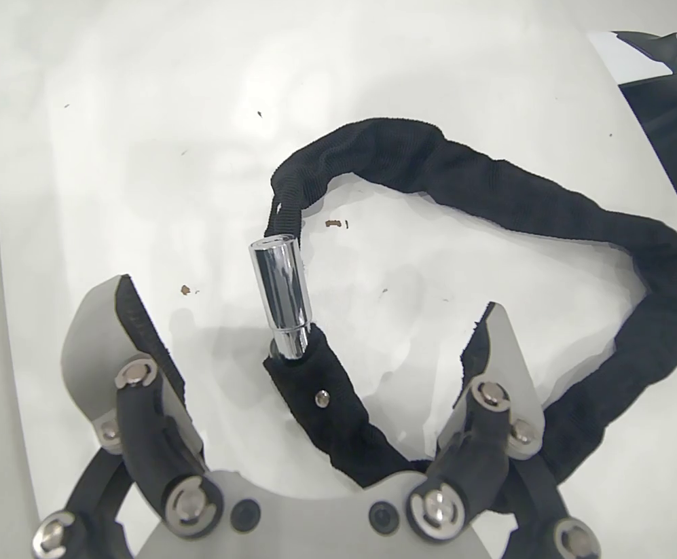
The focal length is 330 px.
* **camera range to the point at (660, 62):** 57.1 centimeters.
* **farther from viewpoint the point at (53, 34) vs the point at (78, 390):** The point at (53, 34).
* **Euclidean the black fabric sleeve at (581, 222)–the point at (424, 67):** 12.7 centimeters.
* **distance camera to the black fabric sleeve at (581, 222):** 16.8 centimeters.
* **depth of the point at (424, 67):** 20.1 centimeters.
